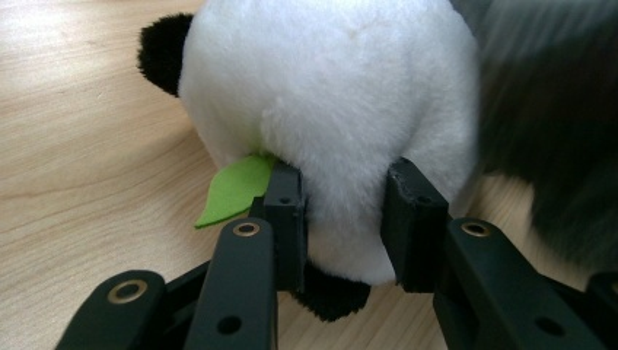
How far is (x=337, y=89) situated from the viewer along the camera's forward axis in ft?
0.31

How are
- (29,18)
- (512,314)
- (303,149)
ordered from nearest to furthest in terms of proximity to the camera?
(512,314)
(303,149)
(29,18)

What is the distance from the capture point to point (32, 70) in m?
0.16

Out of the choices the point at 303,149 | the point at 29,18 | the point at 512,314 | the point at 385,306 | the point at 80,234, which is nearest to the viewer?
the point at 512,314

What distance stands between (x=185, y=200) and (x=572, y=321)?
14.6 cm

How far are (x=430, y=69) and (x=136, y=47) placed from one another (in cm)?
17.7

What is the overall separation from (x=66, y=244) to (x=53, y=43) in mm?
123

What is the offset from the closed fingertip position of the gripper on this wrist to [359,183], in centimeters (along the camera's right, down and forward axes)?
(0.5, 0.0, -1.6)

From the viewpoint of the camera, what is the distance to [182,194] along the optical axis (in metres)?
0.15

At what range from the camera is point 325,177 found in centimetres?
9.6

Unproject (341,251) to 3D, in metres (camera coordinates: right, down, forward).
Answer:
(0.011, 0.026, 0.107)

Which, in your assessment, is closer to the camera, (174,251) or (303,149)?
(303,149)

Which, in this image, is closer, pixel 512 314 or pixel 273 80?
pixel 512 314

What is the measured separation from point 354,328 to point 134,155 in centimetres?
13.7

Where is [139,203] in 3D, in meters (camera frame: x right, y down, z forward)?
(-0.078, 0.013, 0.145)

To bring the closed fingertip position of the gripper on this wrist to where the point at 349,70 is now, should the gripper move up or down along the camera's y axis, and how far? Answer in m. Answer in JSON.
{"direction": "up", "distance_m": 0.035}

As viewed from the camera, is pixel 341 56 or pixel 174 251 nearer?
pixel 341 56

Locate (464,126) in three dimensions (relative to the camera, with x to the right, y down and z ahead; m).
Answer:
(0.058, -0.018, 0.118)

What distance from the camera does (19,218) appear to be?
0.13 metres

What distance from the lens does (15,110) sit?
149 mm

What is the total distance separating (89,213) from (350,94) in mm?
122

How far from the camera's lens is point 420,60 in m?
0.11

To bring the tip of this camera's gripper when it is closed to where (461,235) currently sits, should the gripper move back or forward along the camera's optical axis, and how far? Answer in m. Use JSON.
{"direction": "back", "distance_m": 0.043}

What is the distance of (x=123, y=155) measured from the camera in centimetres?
15.5

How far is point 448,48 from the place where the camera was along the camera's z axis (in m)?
0.12

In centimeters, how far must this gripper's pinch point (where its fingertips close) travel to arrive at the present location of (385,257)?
3.7

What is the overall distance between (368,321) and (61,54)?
21.7 cm
